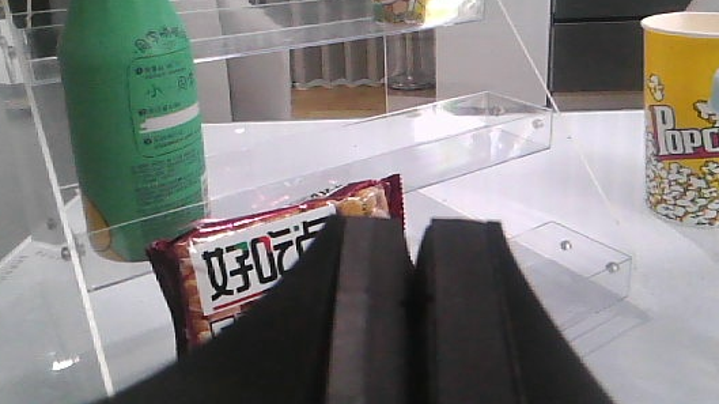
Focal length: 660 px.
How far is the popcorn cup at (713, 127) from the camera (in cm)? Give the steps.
Real span ~ 19.5 cm
Endpoints: (710, 225), (717, 13)
Span in the image = sqrt((717 - 710)**2 + (225 - 13)**2) = 212 px
Depth = focal length * real span / span in the image = 660 * 19.5 / 212 = 60.7 cm
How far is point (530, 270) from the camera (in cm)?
53.7
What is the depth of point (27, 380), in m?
0.424
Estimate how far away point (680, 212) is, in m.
0.599
